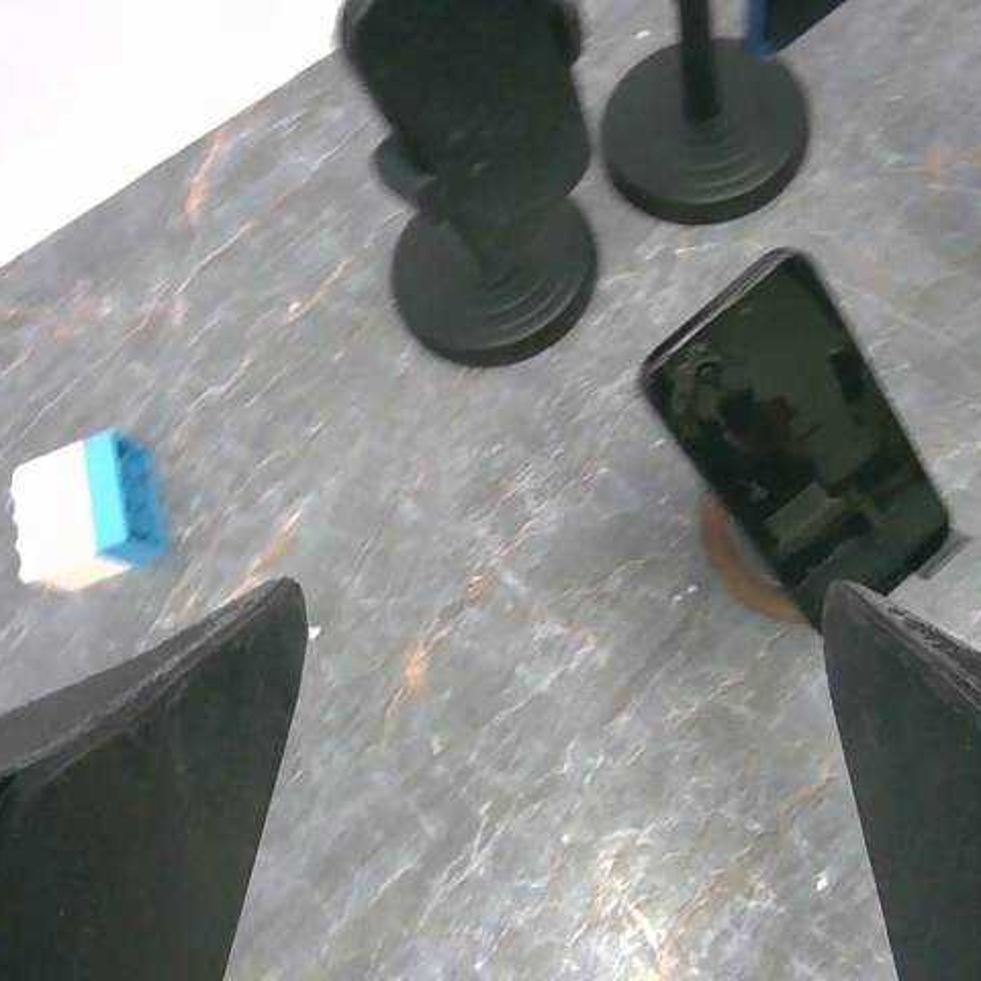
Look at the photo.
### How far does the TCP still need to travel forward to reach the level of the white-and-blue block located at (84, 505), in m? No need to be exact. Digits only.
0.20

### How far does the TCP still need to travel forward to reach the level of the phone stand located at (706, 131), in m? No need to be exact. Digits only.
0.36

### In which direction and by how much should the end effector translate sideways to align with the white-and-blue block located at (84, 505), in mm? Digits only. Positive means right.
-245

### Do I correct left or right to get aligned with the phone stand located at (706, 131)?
right

